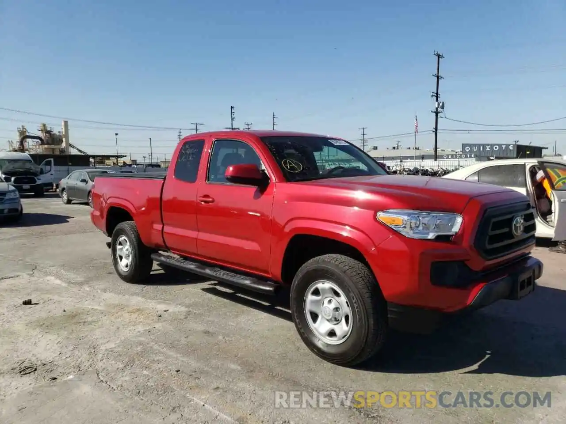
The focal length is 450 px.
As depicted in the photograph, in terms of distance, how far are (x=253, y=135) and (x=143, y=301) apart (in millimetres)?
2411

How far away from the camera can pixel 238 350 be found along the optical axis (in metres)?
3.89

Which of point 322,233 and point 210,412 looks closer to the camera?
point 210,412

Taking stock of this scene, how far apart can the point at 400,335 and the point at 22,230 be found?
406 inches

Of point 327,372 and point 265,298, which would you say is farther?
point 265,298

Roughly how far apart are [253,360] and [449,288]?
1683 millimetres

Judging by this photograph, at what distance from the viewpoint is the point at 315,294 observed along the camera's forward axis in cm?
370

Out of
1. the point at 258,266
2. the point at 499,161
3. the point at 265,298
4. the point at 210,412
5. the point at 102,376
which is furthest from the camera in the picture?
the point at 499,161

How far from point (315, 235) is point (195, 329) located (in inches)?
65.9

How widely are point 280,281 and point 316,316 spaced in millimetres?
519

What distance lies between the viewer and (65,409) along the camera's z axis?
2996 millimetres

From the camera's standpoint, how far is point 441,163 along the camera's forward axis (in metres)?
36.5

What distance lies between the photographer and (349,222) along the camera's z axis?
11.1 feet

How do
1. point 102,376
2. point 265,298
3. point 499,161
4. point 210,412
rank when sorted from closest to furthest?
point 210,412, point 102,376, point 265,298, point 499,161

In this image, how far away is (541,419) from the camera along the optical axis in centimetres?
283

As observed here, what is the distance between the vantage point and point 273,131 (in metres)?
4.87

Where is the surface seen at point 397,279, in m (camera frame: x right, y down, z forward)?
(0.81, 0.47, 3.13)

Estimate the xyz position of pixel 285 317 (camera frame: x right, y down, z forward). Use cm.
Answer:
(3, 112, 475)

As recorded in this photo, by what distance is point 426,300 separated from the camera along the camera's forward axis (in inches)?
122

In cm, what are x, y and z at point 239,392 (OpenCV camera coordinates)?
(-31, 129, 317)

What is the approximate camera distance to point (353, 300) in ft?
10.9

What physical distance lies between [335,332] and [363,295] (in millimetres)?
491
